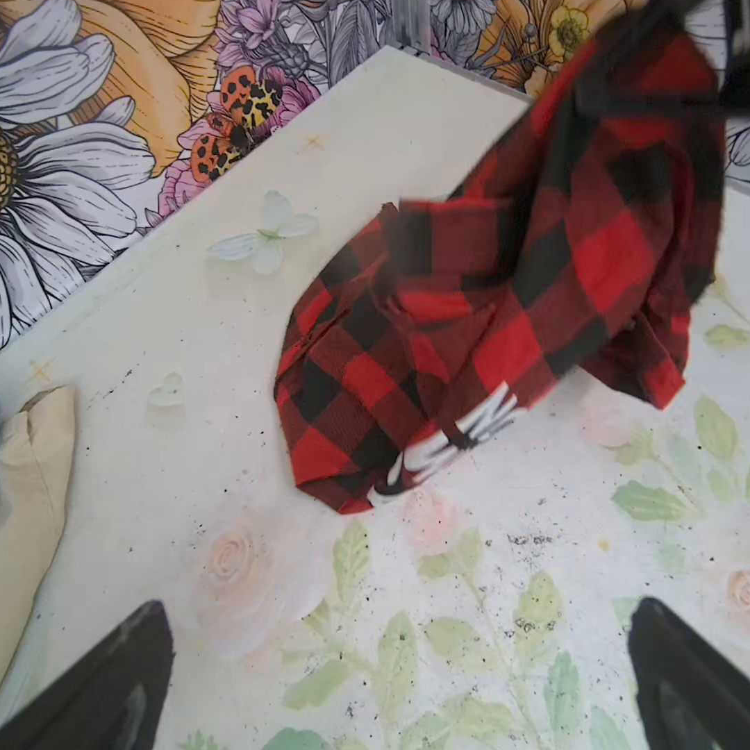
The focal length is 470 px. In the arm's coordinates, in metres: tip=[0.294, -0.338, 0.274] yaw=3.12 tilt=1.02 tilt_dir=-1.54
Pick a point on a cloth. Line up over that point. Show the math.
Cloth: pixel (528, 278)
Going straight down, the gripper lands at: (434, 659)
Gap right in the picture ≈ 0.060 m
Gap up in the picture ≈ 0.152 m
Picture right, in the arm's axes = (cos(yaw), sin(yaw)) = (cos(3.12), sin(3.12)) = (-1.000, 0.022)
Picture up, in the arm's axes = (-sin(yaw), cos(yaw)) = (-0.022, -1.000)
Move = gap right × picture right + gap up × picture up = 0.060 × (-1.000, 0.022) + 0.152 × (-0.022, -1.000) = (-0.063, -0.151) m
Target = tip + move = (0.294, -0.338) + (-0.063, -0.151) = (0.231, -0.489) m
Distance to move = √((-0.063)² + (-0.151)²) = 0.164 m
Lined up before moving (within 0.02 m)? 0.164 ≥ 0.02, so no
